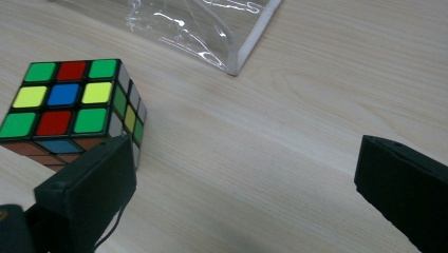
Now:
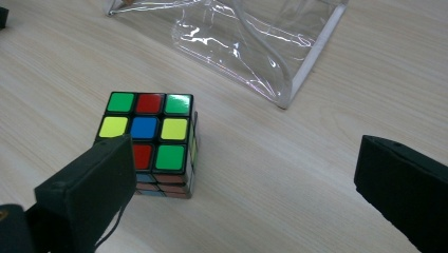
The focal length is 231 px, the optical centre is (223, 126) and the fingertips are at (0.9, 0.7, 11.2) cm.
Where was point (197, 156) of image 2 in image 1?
[139, 127]
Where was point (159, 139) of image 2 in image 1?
[80, 104]
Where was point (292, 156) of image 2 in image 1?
[242, 120]
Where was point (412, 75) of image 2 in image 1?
[364, 33]
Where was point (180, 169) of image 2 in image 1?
[101, 130]
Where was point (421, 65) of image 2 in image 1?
[372, 24]
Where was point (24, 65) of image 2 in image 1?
out of view
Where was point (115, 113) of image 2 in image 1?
[33, 83]
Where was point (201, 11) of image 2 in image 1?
out of view
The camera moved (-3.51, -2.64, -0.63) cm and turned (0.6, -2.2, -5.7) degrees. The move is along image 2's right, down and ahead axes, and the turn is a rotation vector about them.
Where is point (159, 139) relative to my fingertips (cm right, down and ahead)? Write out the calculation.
Same point in image 1: (80, 104)
Lens distortion: small
With the camera's turn undone = (80, 104) rotated by (-0.6, 2.2, 5.7) degrees = (95, 94)
Disparity in x = 95 − 159 = -64 px
Pixels from centre = 95 − 223 = -128 px
Depth = (focal length × move right − pixels from centre × move ahead) ÷ disparity = (231 × (-3.51) − (-128) × (-0.63)) ÷ (-64) = (-810.81 − 80.64) ÷ (-64) = -891.45 ÷ (-64) = 13.9 cm
Right of the camera = (x − centre x) × depth ÷ focal length = (159 − 223) × 13.9 ÷ 231 = -3.9 cm
Down from the camera = (y − centre y) × depth ÷ focal length = (139 − 126) × 13.9 ÷ 231 = 0.8 cm
From the fingertips = (right, down, depth) − fingertips = (-3.9, 0.8, 13.9) − (0.9, 0.7, 11.2) = (-4.8, 0.1, 2.7) cm
Is that point where the fingertips would close? no
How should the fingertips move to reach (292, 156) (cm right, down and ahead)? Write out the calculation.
Same point in image 1: (242, 120)
Lens distortion: small
With the camera's turn undone = (242, 120) rotated by (-0.6, 2.2, 5.7) degrees = (251, 125)
Disparity in x = 251 − 292 = -41 px
Pixels from centre = 251 − 223 = 28 px
Depth = (focal length × move right − pixels from centre × move ahead) ÷ disparity = (231 × (-3.51) − 28 × (-0.63)) ÷ (-41) = (-810.81 − (-17.64)) ÷ (-41) = -793.17 ÷ (-41) = 19.3 cm
Right of the camera = (x − centre x) × depth ÷ focal length = (292 − 223) × 19.3 ÷ 231 = 5.8 cm
Down from the camera = (y − centre y) × depth ÷ focal length = (156 − 126) × 19.3 ÷ 231 = 2.5 cm
From the fingertips = (right, down, depth) − fingertips = (5.8, 2.5, 19.3) − (0.9, 0.7, 11.2) = (4.9, 1.8, 8.1) cm
Is that point where the fingertips would close? no
